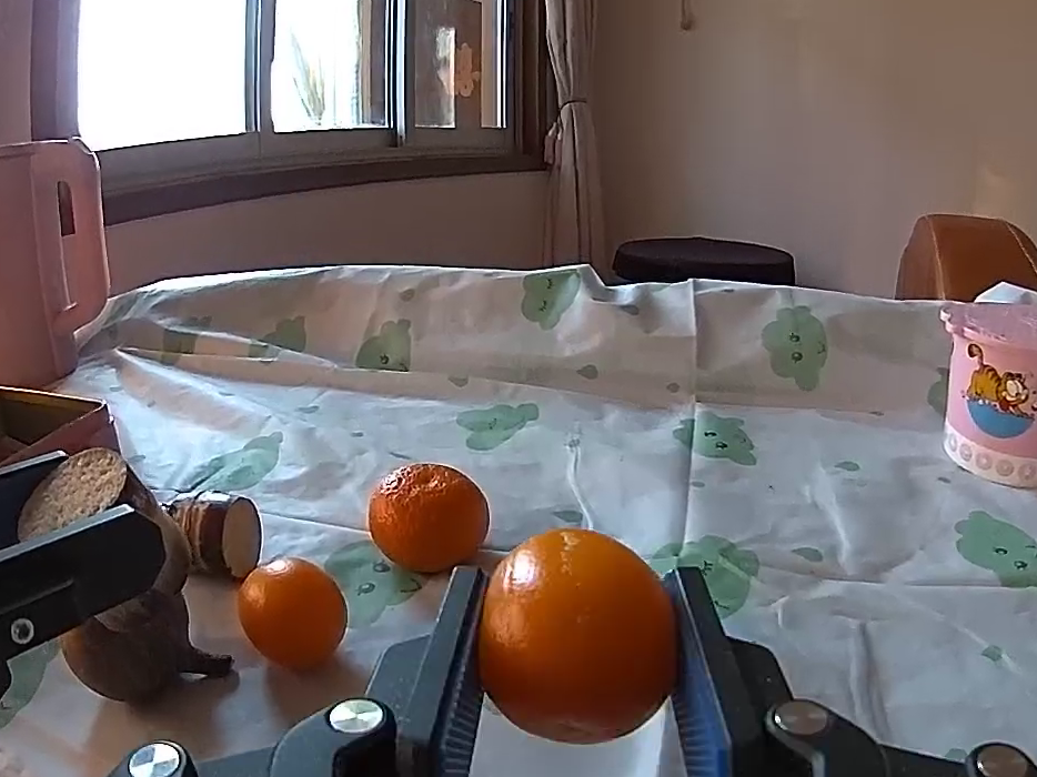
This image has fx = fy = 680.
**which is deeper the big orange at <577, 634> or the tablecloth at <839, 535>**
tablecloth

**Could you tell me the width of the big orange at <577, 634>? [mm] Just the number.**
31

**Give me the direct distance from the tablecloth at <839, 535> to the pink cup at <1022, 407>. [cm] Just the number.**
13.2

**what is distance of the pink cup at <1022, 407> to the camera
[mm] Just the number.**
299

